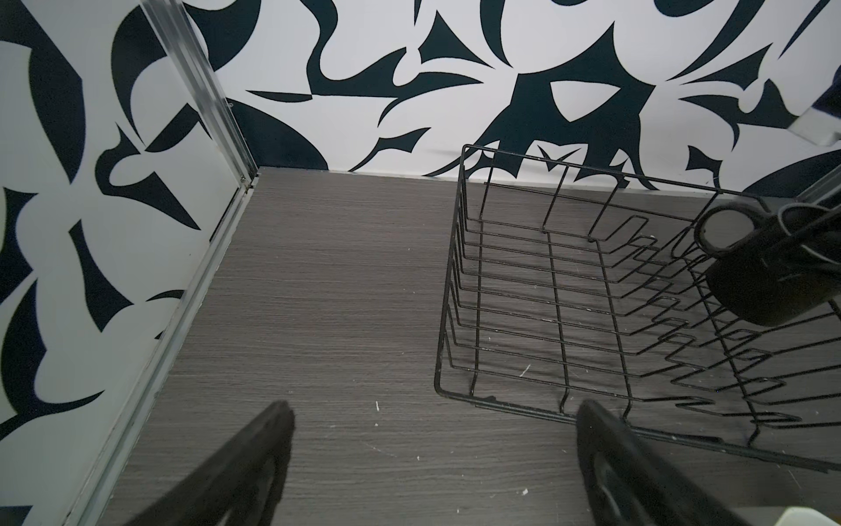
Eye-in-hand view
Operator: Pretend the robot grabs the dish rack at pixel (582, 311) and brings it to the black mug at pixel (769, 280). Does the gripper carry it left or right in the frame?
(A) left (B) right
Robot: B
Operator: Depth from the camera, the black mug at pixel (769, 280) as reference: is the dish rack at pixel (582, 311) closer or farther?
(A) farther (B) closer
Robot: A
